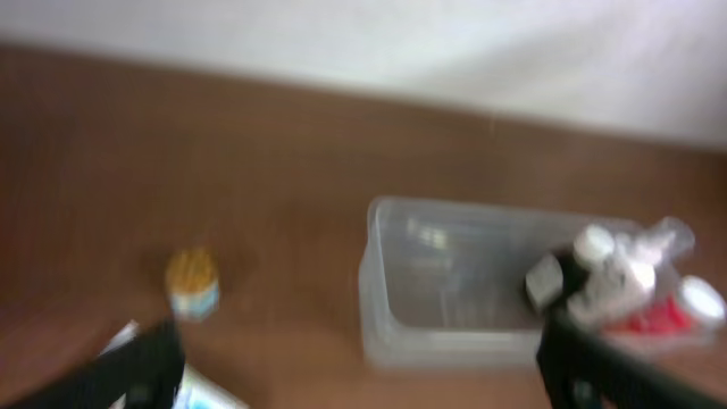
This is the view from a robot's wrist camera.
**Question:** Suppose the arm on whichever side of the frame is closer handles the white cap at (594, 244). Is that the right-side arm?
**Answer:** Yes

**Question:** As a diptych made by cutting this image in two, which panel omits the white cap at (594, 244), left or right?
**Answer:** Left

